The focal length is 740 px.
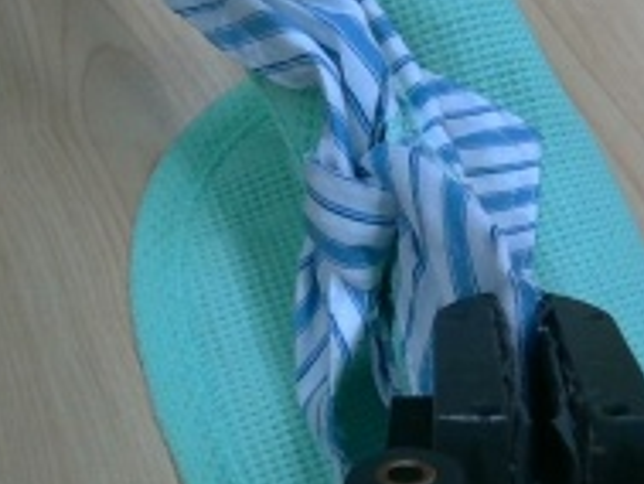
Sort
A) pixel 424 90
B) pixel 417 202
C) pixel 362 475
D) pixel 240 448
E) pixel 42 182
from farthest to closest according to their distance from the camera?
pixel 42 182
pixel 240 448
pixel 424 90
pixel 417 202
pixel 362 475

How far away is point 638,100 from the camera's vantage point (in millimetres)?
223

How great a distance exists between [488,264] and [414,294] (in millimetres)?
13

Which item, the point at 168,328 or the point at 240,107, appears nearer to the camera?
the point at 168,328

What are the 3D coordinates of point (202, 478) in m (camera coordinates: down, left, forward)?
(0.051, 0.025, 0.161)

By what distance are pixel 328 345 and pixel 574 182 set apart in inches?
4.15

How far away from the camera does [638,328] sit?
6.60 inches

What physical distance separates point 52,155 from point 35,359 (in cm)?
5.6

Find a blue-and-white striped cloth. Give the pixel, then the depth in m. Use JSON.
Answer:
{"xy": [393, 182], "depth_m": 0.100}

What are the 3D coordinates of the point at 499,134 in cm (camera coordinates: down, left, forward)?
(-1.8, -3.0, 12.3)

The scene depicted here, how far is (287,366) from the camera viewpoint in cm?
17.2

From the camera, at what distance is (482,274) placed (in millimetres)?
91

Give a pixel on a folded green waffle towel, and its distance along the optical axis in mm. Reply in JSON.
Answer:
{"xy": [195, 325], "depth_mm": 179}

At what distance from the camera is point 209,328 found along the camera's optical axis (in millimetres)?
178

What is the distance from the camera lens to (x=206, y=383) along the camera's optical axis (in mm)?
171

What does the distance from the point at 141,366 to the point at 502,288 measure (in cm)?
11.0

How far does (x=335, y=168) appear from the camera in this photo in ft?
0.341

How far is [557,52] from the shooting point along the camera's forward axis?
0.232m

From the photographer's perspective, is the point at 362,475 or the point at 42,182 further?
the point at 42,182
